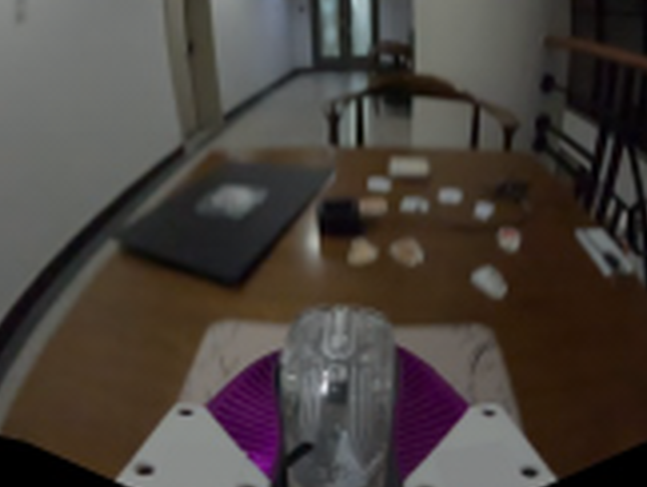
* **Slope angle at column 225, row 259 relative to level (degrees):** 1
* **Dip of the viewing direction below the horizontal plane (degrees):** 35
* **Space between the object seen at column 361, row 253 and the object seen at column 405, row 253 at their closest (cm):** 1.9
